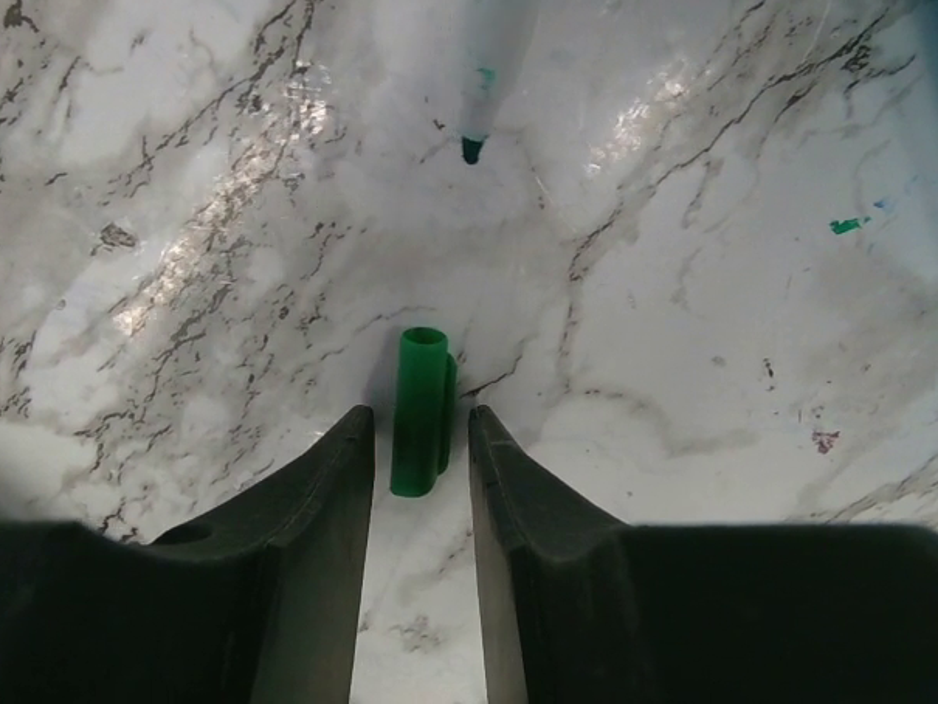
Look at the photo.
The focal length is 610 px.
Give the distance from the end effector fingertips to the small green marker cap located at (427, 366). Reply in plain English.

It measures 1.5cm.

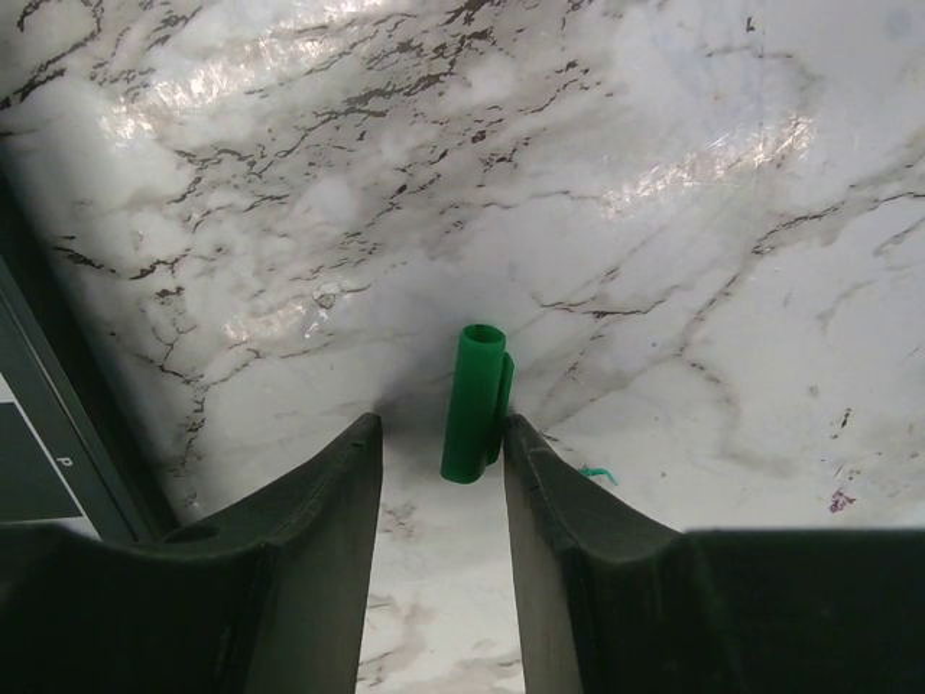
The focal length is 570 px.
Give the distance from the end effector fingertips to the green-ended marker located at (483, 376). Reply in plain English.

It measures 2.2cm.

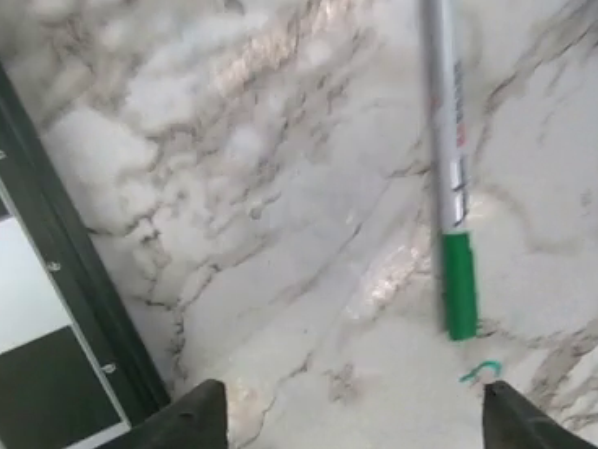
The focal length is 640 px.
Give the distance from the end effector fingertips to the small green marker cap located at (460, 280). Reply in plain English.

It measures 11.0cm.

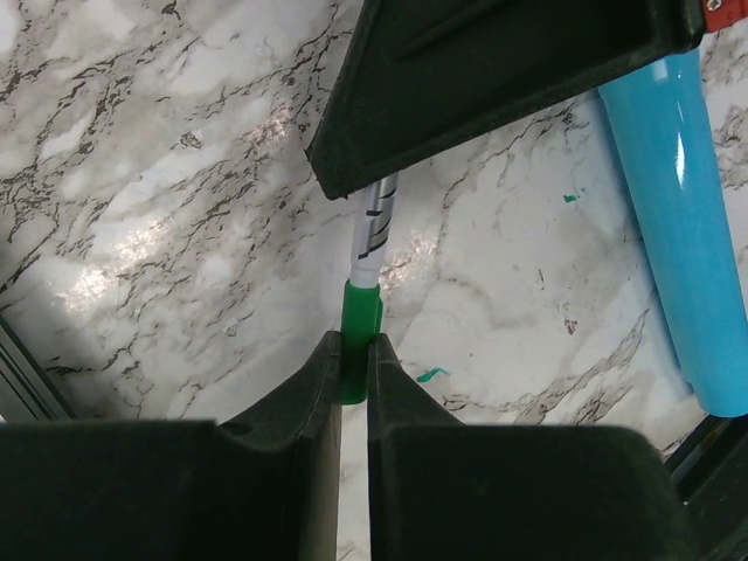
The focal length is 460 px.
Give the distance from the end effector fingertips to the green-ended marker located at (362, 303). Reply in plain English.

It measures 2.0cm.

